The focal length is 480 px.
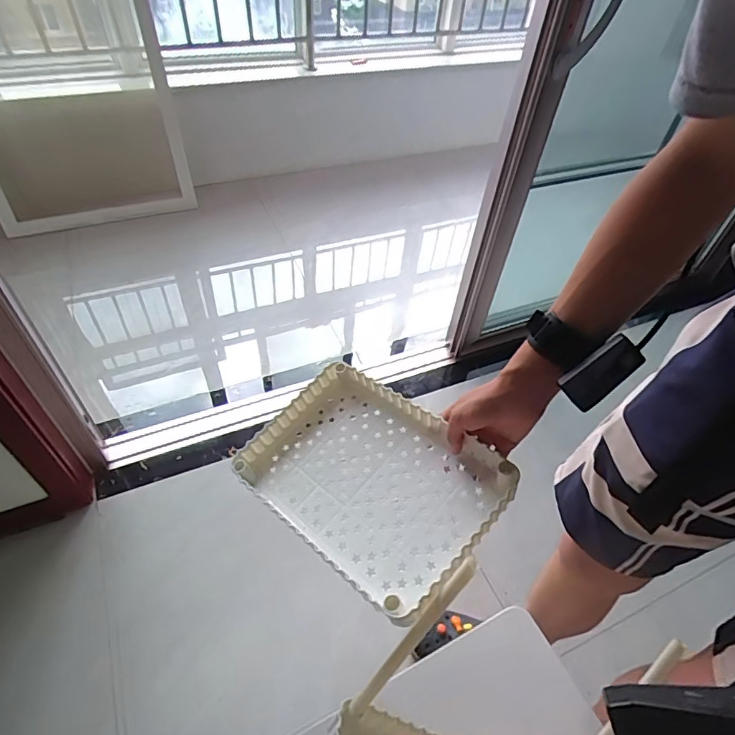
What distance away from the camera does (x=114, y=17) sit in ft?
6.783

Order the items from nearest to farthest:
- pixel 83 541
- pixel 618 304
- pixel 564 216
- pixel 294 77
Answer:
pixel 618 304 < pixel 83 541 < pixel 564 216 < pixel 294 77

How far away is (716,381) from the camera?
419mm

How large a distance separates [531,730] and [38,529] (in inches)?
44.02

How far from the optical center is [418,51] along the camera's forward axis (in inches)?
92.07

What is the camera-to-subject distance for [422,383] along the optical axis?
60.49 inches

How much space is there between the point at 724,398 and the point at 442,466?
0.897 feet

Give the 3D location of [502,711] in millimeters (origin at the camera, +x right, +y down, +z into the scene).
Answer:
(167, 425, 593)

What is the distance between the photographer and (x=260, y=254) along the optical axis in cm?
266.4

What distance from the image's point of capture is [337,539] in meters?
0.518

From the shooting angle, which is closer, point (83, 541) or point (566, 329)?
point (566, 329)

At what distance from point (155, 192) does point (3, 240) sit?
0.635 meters

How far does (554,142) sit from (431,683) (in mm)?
1116

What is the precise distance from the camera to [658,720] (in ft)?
0.694

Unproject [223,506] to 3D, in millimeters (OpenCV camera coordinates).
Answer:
(-343, 333, 1147)

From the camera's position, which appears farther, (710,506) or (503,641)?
(503,641)

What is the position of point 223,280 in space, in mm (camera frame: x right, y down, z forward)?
(-835, -503, 2780)

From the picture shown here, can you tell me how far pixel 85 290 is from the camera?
239.5 centimetres

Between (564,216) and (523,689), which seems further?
(564,216)

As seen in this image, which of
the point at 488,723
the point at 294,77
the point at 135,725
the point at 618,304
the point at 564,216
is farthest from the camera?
the point at 294,77

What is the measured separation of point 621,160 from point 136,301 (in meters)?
2.381

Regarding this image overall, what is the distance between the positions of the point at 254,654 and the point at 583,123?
54.28 inches

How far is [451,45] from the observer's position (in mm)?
2439
